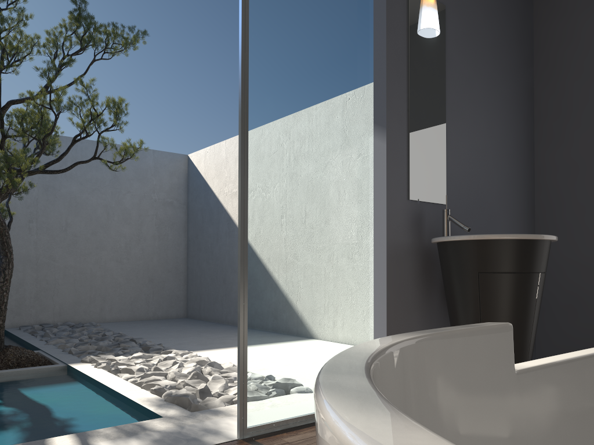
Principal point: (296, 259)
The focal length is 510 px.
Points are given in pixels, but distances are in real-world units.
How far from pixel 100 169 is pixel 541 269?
6.84 meters

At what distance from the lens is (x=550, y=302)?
3.83 m

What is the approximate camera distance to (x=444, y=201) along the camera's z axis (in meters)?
3.22

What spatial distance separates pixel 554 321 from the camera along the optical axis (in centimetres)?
380

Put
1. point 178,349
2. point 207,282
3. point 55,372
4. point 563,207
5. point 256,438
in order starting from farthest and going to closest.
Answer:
point 207,282
point 178,349
point 55,372
point 563,207
point 256,438

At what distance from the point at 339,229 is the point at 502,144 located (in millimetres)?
1617

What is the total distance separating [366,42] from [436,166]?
0.85 m

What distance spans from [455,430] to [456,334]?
12 centimetres

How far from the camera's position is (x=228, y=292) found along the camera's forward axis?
7558mm

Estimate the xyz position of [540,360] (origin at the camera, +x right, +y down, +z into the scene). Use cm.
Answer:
(41, 17, 87)

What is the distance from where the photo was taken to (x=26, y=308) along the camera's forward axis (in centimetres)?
714

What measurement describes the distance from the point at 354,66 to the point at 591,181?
195cm

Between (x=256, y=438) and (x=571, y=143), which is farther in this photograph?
(x=571, y=143)

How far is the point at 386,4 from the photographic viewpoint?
2.93m

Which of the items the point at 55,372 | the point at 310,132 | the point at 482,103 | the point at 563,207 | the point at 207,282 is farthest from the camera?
the point at 207,282

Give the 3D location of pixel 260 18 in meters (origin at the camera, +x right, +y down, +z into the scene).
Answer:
(-0.18, -1.19, 2.53)

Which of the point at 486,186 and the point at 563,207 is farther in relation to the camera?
the point at 563,207

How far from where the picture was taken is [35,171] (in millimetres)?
4036

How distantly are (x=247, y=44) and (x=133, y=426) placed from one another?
198 centimetres

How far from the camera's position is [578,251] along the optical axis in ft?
12.1

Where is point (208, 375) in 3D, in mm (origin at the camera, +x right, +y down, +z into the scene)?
(-665, 873, 3855)

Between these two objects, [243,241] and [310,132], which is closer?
[243,241]

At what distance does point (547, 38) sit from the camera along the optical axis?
388 cm
